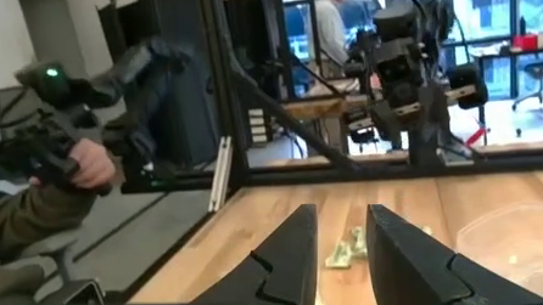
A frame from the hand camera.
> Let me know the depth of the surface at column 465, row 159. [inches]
It's 27.0 inches away.
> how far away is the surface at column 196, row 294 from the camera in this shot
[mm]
462 millimeters.
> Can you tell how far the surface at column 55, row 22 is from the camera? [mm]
About 4035 millimeters.
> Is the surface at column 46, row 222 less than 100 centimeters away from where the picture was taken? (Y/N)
Y
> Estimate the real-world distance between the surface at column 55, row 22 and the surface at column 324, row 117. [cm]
Approximately 338.8 centimeters.
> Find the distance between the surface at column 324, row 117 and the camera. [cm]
Close to 180.5 centimeters.
